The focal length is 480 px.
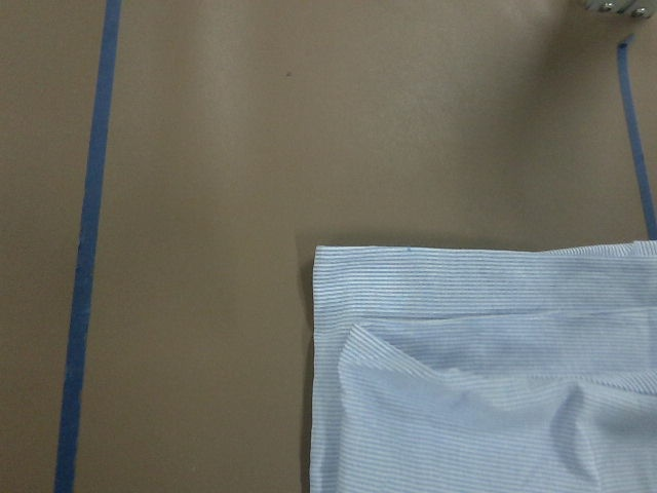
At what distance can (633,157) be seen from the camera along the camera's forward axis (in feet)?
1.228

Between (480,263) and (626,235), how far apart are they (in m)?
0.125

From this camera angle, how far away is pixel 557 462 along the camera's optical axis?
0.296m

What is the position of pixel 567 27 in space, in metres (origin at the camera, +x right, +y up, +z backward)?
(0.197, 0.184, -0.394)

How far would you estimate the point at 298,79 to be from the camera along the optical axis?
0.333m

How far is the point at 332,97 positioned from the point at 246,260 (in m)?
0.133

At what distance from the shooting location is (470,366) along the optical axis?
0.304 meters

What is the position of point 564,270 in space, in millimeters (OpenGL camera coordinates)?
(164, -15, -333)

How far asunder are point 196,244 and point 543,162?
257 mm

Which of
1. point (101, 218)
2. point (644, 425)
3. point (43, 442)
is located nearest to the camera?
point (43, 442)

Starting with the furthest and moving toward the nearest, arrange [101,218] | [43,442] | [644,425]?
[644,425]
[101,218]
[43,442]

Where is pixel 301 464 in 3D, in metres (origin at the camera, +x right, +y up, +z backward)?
(-0.016, -0.121, -0.269)

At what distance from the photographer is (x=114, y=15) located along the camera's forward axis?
0.318m

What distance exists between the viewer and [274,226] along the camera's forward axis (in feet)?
0.982

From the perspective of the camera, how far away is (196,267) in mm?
284

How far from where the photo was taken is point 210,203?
0.967ft

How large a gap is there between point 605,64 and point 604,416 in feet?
0.916

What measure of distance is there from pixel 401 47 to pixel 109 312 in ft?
0.895

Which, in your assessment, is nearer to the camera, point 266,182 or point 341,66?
point 266,182

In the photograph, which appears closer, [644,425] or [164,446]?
[164,446]

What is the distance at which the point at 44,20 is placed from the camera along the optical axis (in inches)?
12.10

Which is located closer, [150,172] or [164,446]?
[164,446]

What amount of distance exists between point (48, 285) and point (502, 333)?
27.8 cm
